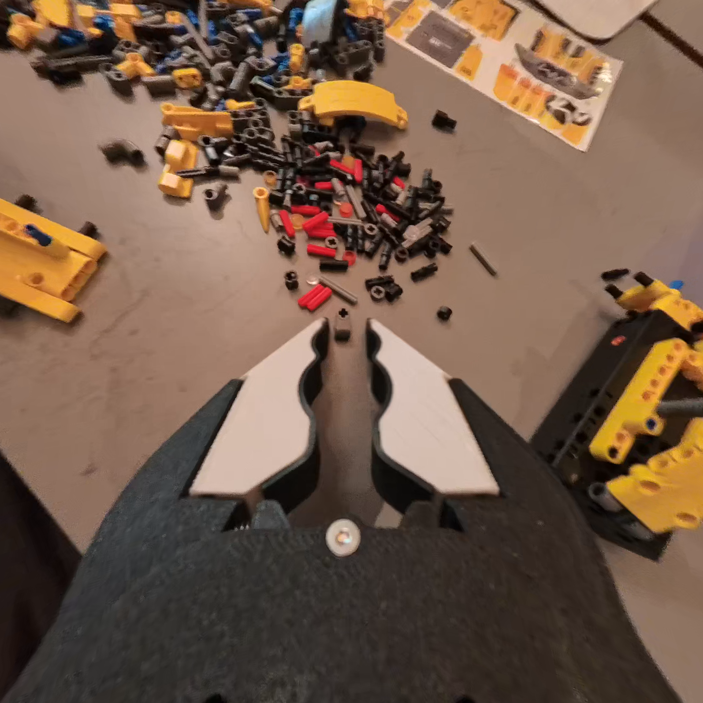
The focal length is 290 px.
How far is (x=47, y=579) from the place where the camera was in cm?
19.2

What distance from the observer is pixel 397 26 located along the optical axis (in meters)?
0.23

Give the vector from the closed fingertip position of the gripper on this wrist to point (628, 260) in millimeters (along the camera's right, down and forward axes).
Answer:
(188, -47, 48)

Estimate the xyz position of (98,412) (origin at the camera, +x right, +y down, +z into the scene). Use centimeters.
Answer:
(-11.2, 2.7, 13.0)

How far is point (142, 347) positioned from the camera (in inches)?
5.52

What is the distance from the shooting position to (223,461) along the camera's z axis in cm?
7.0

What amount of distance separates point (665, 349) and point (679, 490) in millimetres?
68

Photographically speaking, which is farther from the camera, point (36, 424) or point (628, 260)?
point (628, 260)

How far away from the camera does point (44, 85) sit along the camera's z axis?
0.558ft

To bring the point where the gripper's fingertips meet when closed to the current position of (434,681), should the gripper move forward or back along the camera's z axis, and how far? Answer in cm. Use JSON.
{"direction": "back", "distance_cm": 11.5}

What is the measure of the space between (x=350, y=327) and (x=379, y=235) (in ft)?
0.20

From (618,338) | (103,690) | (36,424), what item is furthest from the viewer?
(618,338)

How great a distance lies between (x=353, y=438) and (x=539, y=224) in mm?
187

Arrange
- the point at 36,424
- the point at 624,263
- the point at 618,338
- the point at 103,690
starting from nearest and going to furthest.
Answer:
the point at 103,690 < the point at 36,424 < the point at 618,338 < the point at 624,263

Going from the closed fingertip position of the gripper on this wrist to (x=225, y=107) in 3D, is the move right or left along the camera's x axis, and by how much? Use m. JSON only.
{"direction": "left", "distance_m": 0.076}

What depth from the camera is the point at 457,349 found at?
164 millimetres

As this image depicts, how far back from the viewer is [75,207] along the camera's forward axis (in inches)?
6.05

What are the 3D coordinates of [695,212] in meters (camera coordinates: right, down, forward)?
(0.261, -0.106, 0.223)

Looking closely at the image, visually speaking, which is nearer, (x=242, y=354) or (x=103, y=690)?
(x=103, y=690)

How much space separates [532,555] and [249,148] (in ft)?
0.70

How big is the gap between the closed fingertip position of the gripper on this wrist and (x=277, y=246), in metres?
0.06

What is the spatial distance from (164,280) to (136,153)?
0.07 meters

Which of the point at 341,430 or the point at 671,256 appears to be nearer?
the point at 341,430

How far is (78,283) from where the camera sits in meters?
0.14

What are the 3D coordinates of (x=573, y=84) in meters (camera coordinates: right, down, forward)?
(0.184, -0.221, 0.244)

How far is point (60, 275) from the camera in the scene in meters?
0.14

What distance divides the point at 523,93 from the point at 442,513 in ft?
1.03
